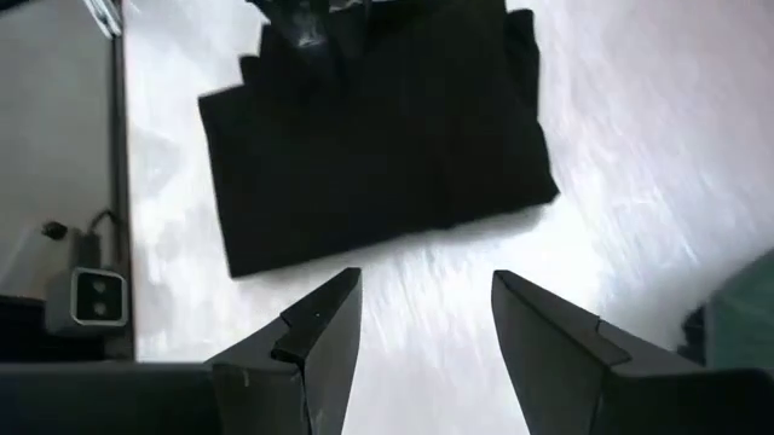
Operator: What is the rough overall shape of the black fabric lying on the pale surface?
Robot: Rectangular
Operator: What is the two-direction offset between the gripper axis and the black garment at pixel x=375, y=133, in centimetres? A rough figure will do. Digits only. Positive means right and down.
Robot: [-2, -1]
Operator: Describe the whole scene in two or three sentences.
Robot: A black piece of fabric lies on a shiny, pale surface, with a dark gripper-like object reaching in at the top. Two dark gripper jaws point in from the bottom edge. A grey box with a dark front panel is at the left, and something green shows at the right edge.
Operator: After a 30cm push forward along its pointing axis, is the end effector still shy of the black garment at pixel x=375, y=133? (Y/N)
Robot: N.
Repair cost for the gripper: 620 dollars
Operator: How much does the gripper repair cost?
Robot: 620 dollars
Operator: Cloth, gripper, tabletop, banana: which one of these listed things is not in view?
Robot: Banana
